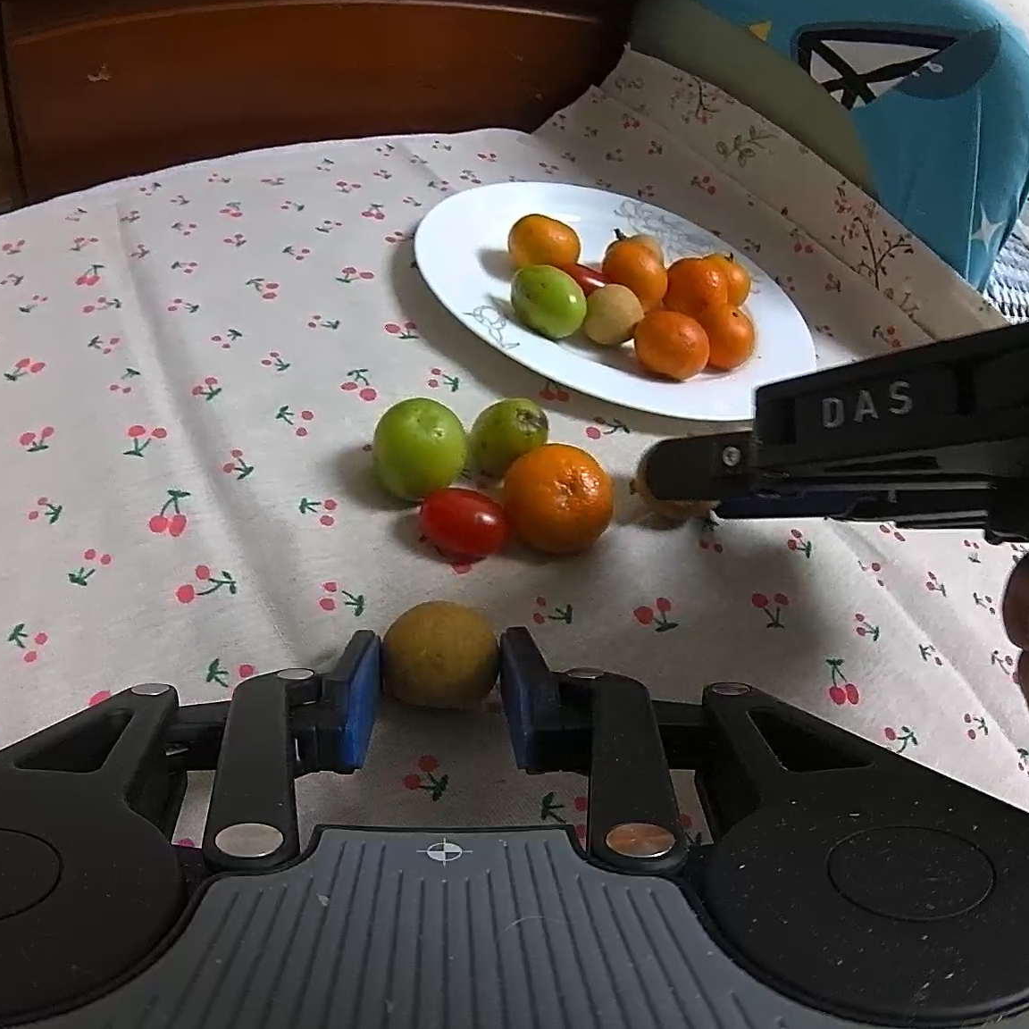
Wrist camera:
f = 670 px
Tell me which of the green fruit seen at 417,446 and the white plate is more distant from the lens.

The white plate

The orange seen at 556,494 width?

~34 millimetres

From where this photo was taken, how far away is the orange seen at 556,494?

~192 millimetres

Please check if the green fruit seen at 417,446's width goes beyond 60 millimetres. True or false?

False

